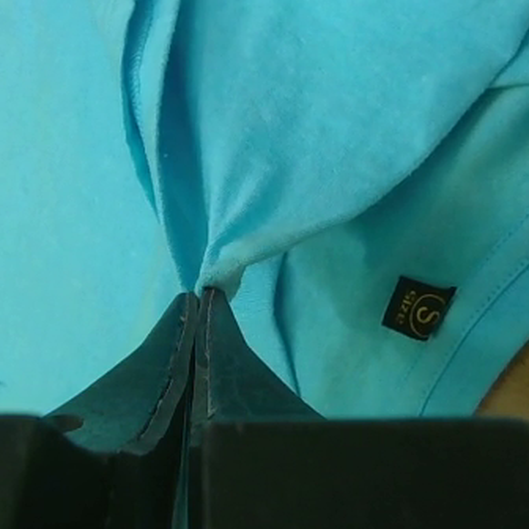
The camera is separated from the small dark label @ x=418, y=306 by 7 inches.
